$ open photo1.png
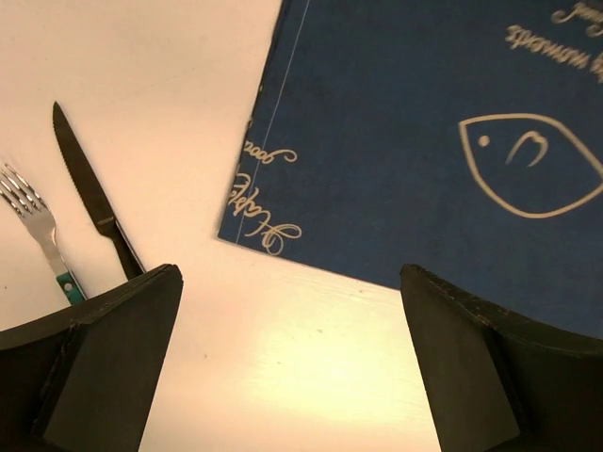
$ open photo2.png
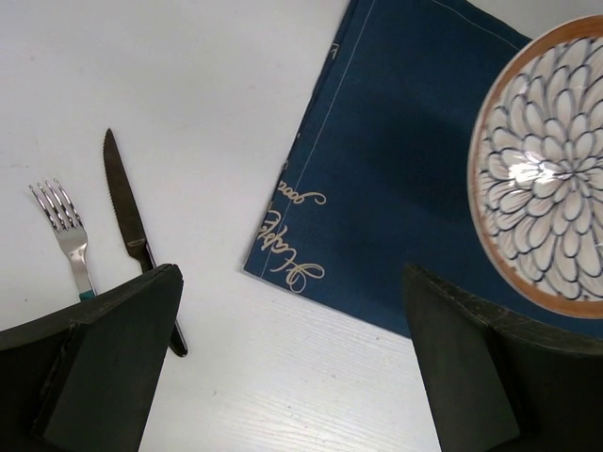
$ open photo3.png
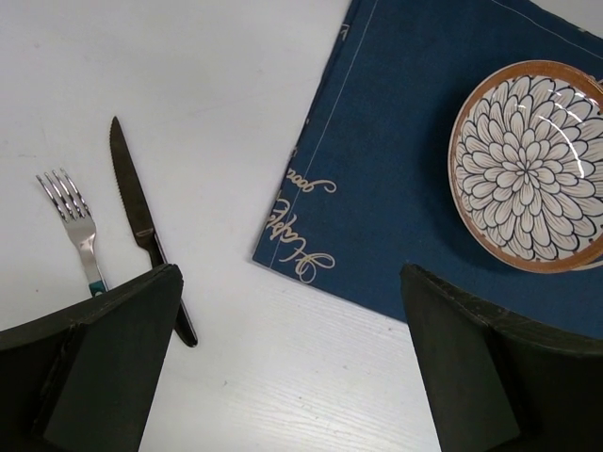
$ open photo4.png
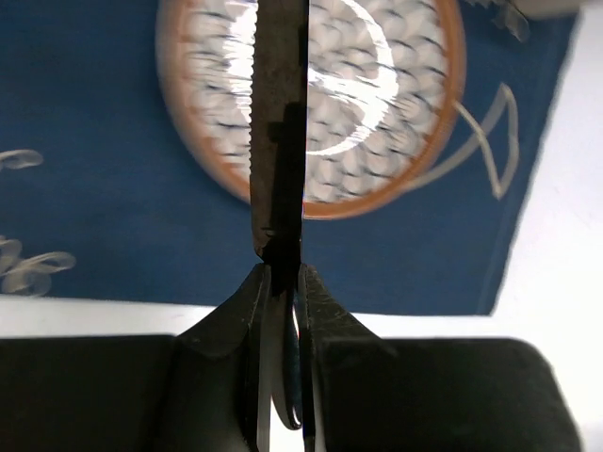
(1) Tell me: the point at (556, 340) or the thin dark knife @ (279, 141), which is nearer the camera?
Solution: the thin dark knife @ (279, 141)
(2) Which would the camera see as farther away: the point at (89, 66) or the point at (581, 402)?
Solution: the point at (581, 402)
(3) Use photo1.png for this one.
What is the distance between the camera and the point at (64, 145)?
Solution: 31.3 centimetres
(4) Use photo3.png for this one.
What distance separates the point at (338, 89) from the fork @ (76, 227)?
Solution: 27.1 centimetres
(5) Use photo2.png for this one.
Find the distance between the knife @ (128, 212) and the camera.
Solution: 33.1 centimetres
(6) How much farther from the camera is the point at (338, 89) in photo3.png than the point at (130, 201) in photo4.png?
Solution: 9.7 centimetres
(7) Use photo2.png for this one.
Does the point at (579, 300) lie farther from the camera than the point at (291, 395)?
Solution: no
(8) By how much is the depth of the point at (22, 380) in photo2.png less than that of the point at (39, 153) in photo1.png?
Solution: 24.4 centimetres
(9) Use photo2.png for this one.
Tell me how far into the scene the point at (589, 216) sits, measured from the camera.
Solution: 27.8 centimetres
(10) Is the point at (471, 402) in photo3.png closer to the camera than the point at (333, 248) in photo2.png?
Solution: yes
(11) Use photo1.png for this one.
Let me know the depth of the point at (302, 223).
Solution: 35.3 centimetres
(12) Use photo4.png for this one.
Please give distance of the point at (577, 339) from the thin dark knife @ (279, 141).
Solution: 48.6 centimetres
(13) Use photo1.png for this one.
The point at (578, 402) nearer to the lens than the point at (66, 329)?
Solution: yes
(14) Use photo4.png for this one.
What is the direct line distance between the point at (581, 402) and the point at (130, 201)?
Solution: 57.7 centimetres
